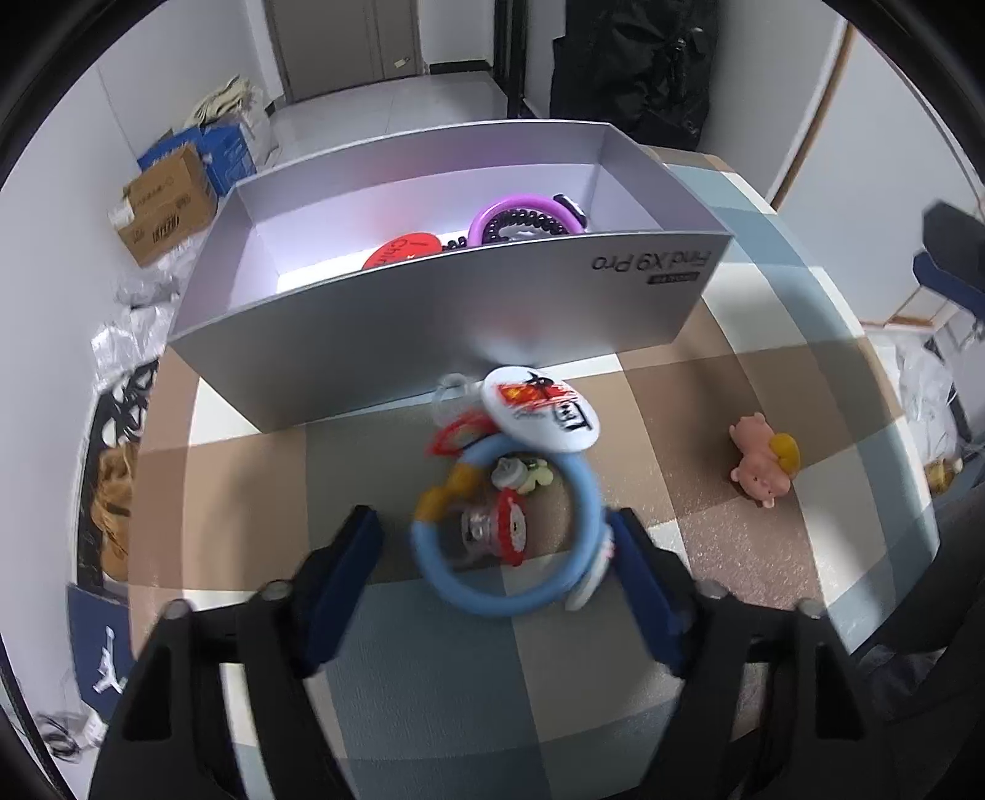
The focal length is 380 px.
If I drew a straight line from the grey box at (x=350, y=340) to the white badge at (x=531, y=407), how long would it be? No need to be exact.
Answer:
0.06 m
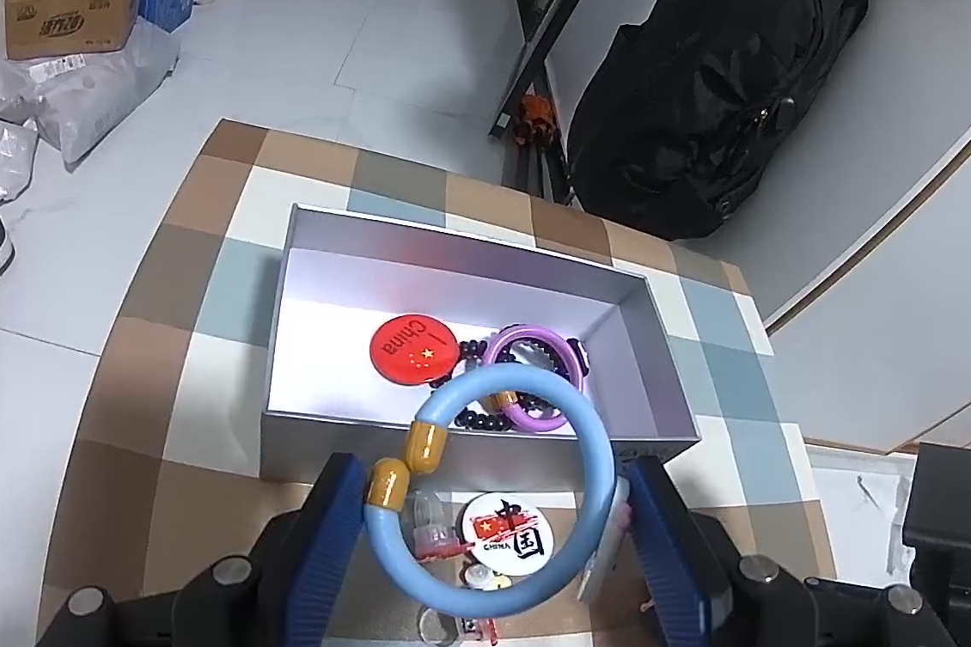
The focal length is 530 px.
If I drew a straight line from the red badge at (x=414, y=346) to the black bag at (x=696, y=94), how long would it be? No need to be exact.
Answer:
0.42 m
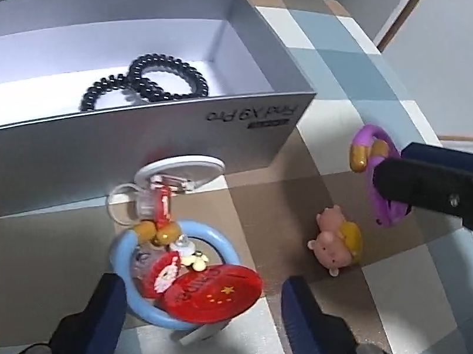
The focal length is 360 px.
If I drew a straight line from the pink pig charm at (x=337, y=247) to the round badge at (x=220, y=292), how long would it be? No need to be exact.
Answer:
0.07 m
